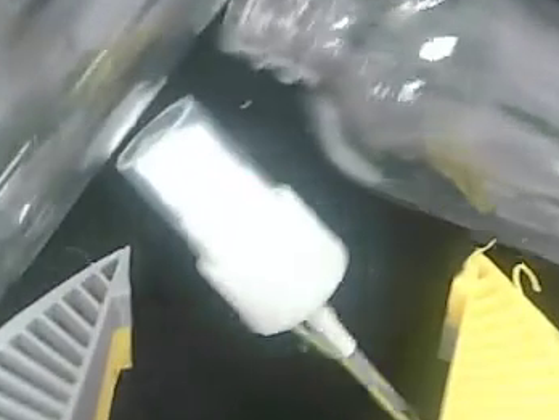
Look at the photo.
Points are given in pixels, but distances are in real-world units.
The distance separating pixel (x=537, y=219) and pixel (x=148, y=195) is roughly 7 cm.
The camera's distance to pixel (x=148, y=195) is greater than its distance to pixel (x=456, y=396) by 3 cm.
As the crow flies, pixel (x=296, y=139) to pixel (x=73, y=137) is 5 cm.
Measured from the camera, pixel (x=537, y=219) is 13 cm away.
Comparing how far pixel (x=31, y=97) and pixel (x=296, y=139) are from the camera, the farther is pixel (x=296, y=139).
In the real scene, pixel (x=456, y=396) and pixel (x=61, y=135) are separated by 6 cm, point to point.
